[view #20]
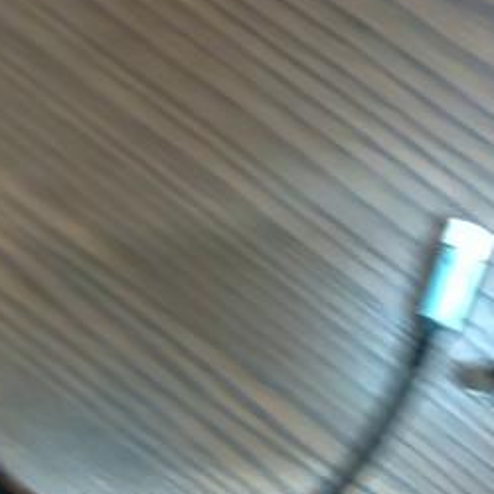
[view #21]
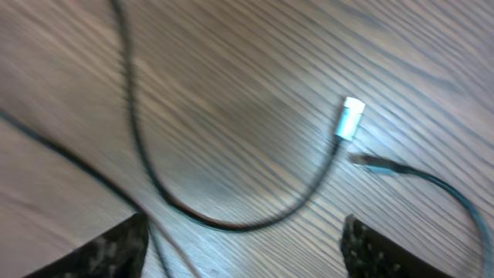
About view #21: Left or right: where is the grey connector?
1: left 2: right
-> 2: right
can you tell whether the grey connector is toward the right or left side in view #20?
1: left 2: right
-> 2: right
